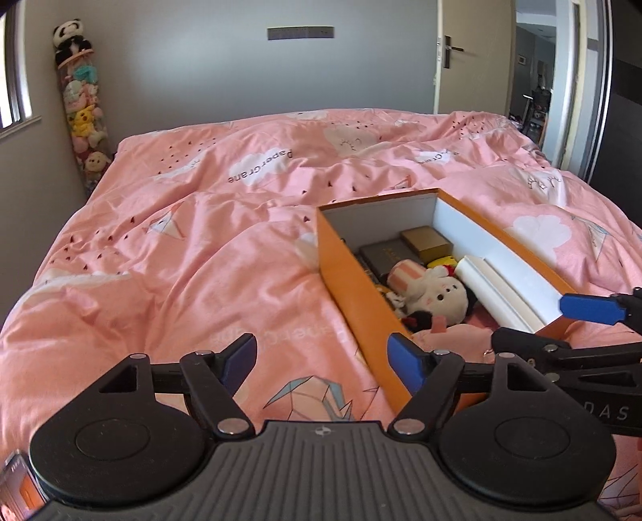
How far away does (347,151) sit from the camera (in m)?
0.86

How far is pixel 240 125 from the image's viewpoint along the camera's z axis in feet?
3.37

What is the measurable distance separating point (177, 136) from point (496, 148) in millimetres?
1146

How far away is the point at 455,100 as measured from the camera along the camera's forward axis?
1.81 meters

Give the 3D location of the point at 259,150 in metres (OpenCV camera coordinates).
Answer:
(-0.158, -0.301, 0.716)

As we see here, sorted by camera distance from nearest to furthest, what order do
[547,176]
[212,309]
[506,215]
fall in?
1. [212,309]
2. [506,215]
3. [547,176]

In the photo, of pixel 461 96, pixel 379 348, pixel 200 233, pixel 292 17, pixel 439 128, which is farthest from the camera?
pixel 461 96

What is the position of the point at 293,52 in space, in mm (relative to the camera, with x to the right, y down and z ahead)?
(-182, -1385, 1562)

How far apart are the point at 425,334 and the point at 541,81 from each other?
585.7cm

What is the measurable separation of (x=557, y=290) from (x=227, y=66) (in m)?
2.01

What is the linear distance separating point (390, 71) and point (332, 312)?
198.7 centimetres

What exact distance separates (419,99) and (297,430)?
2.29 m

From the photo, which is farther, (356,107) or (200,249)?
(356,107)

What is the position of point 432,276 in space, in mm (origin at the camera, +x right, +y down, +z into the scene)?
(136, 10, 352)

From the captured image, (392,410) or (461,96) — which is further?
(461,96)

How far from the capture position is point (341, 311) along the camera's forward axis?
15.69 inches

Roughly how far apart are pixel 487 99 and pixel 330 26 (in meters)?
1.33

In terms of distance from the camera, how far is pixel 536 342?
0.389 feet

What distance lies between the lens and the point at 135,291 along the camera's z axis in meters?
0.36

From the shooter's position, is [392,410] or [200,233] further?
[200,233]

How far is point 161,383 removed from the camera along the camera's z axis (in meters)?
0.08

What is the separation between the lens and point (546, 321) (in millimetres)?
291

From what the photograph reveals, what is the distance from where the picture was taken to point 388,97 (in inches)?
71.85
